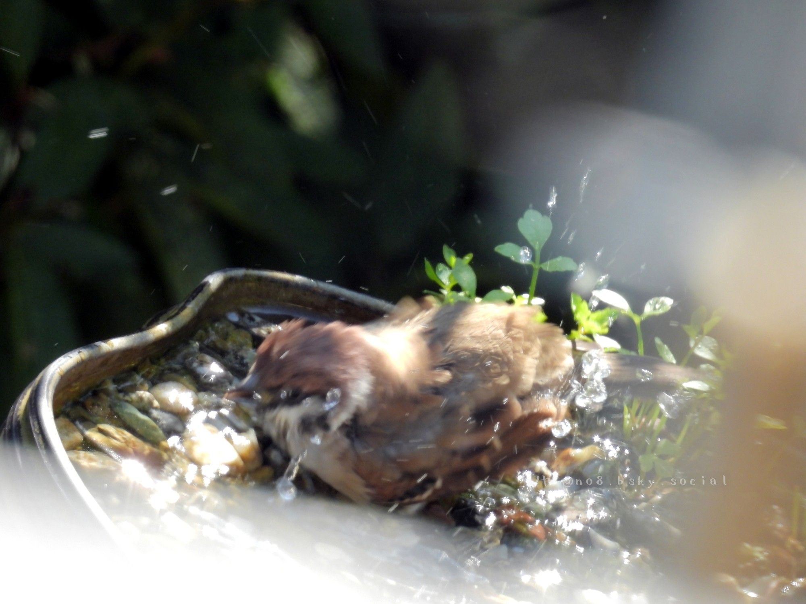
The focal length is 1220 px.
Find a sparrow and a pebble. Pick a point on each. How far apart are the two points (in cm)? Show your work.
Sparrow: at (413, 395), depth ≈ 34.9 cm
Pebble: at (122, 444), depth ≈ 32.8 cm
Gap in the image plane ≈ 7.9 cm
Depth gap = 34.9 − 32.8 = 2.1 cm
Distance = √(gap in the image plane² + depth gap²) = √(7.9² + 2.1²) = 8.2 cm
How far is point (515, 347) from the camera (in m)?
0.369
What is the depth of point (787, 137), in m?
0.263
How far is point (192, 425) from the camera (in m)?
0.354
